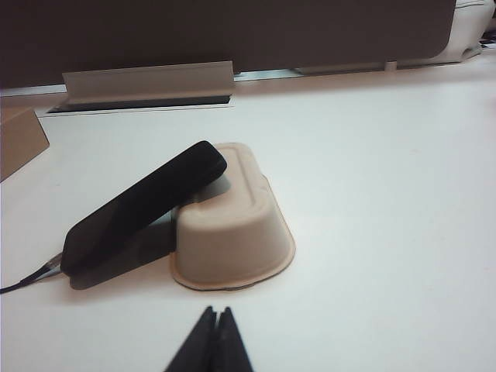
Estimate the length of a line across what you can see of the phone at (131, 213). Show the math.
Physical size ≈ 16.7 cm
Edge pixels: (60, 264), (219, 153)
Size in pixels = √((219 - 60)² + (264 - 153)²) = 194 px
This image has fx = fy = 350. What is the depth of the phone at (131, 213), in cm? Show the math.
Distance = focal length · physical size / size in pixels = 350 · 16.7 / 194 = 30.1 cm
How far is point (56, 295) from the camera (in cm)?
30.2
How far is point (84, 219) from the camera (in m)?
0.35
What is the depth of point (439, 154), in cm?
43.5
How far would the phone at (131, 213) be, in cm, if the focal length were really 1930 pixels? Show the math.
Distance = focal length · physical size / size in pixels = 1930 · 16.7 / 194 = 166.1 cm
